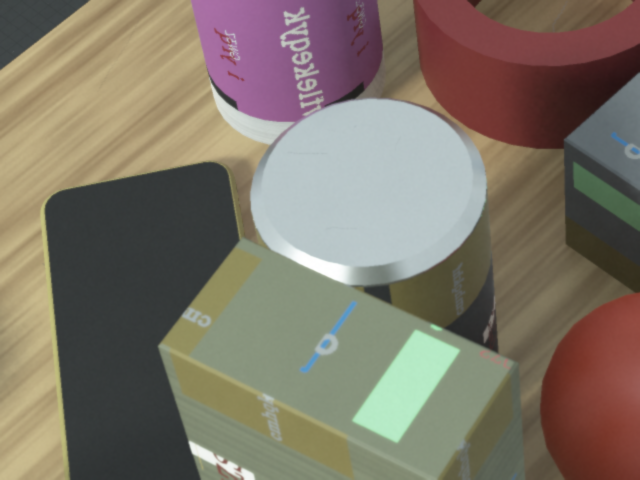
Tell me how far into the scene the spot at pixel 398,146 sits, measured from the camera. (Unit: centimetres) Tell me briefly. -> 61.3 centimeters from the camera.
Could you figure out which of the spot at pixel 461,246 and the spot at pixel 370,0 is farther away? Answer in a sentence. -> My answer is the spot at pixel 370,0.
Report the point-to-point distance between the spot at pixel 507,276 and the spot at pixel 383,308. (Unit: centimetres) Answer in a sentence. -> It comes to 22.8 centimeters.
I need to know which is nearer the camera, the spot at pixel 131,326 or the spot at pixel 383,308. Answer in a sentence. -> Pretty sure it's the spot at pixel 383,308.
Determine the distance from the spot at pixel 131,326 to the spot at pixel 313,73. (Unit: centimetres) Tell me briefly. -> Estimated: 11.6 centimeters.
